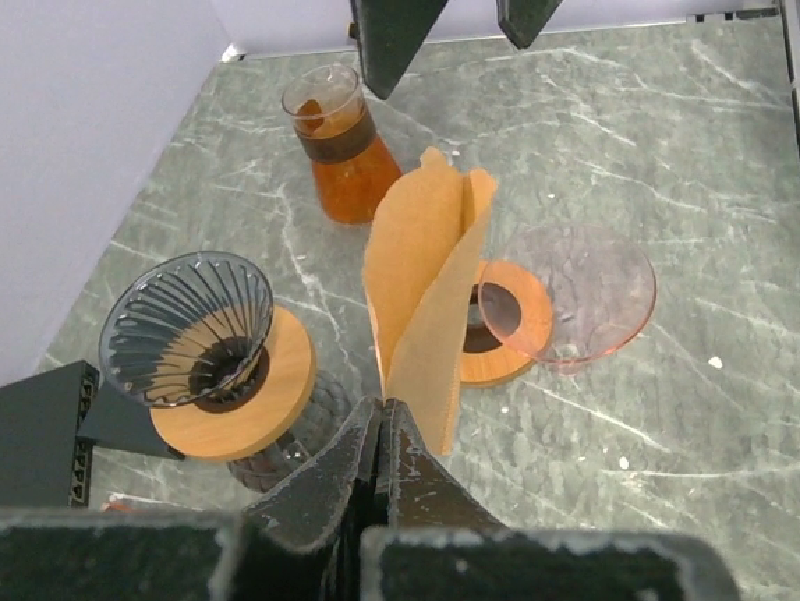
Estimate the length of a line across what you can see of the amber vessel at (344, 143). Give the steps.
True size ≈ 6.5 cm
Edges: (310, 158), (376, 131)
Size in the image = √((376 - 310)² + (158 - 131)²) = 71 px
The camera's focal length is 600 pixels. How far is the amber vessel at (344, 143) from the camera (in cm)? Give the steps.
Depth = focal length × true size / size in the image = 600 × 6.5 / 71 = 54.9 cm
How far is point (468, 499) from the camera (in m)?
0.085
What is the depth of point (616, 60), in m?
0.652
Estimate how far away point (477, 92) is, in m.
0.679
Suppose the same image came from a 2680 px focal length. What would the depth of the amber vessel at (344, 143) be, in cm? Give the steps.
Depth = focal length × true size / size in the image = 2680 × 6.5 / 71 = 245.4 cm
